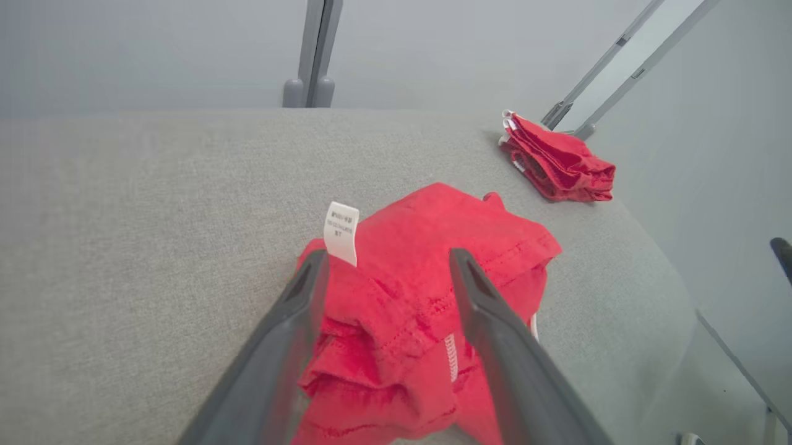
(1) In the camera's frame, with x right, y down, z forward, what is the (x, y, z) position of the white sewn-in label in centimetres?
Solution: (-2.7, 0.1, 16.0)
